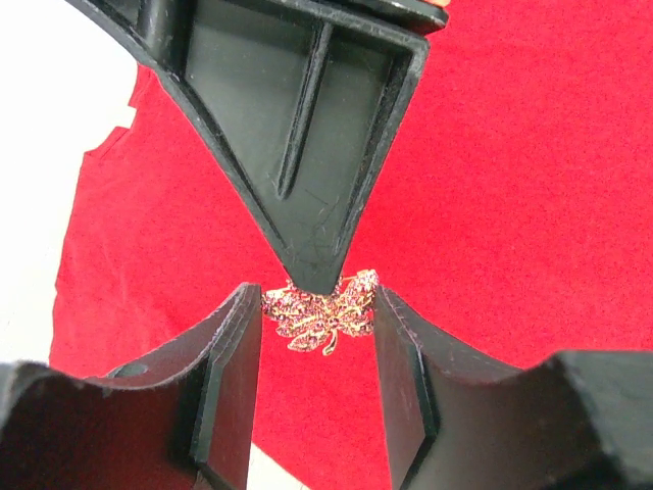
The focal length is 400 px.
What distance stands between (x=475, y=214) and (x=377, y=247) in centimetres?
8.4

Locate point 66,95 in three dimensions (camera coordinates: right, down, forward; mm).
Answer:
(-352, -204, 534)

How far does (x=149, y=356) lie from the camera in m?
0.086

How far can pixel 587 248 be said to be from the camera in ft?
0.936

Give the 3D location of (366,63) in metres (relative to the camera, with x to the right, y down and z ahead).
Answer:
(0.010, -0.048, 0.104)

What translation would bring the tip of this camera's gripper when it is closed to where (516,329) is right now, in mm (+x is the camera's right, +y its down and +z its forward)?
(140, 41, 138)

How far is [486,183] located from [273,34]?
0.869ft

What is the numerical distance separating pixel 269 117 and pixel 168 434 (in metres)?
0.081

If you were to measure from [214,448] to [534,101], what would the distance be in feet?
1.160

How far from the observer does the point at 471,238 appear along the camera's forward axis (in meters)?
0.316

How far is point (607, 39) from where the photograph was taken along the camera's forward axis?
321 millimetres

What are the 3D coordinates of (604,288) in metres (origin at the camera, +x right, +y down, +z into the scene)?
(0.192, 0.029, 0.275)

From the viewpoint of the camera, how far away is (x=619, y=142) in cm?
29.7

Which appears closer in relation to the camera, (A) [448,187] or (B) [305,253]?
(B) [305,253]

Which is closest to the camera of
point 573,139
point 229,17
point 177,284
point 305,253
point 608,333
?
point 229,17

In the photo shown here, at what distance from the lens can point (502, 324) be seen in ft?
0.956

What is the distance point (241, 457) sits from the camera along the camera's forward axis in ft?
0.355

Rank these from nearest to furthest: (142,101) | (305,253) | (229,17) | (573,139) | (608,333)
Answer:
(229,17) → (305,253) → (608,333) → (573,139) → (142,101)

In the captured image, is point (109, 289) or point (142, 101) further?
point (142, 101)

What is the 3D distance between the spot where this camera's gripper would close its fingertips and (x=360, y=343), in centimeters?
18.7

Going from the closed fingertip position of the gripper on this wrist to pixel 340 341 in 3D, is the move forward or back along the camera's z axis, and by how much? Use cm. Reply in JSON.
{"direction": "forward", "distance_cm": 18.1}

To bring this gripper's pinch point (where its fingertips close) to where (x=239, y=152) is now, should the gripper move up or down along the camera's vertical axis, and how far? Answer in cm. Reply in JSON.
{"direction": "up", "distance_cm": 4.5}

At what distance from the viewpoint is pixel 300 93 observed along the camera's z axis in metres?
0.106

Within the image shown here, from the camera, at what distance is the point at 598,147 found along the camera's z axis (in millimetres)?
301

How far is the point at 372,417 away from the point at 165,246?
0.273 metres

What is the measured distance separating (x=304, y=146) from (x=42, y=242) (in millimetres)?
544

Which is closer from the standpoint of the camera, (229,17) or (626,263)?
(229,17)
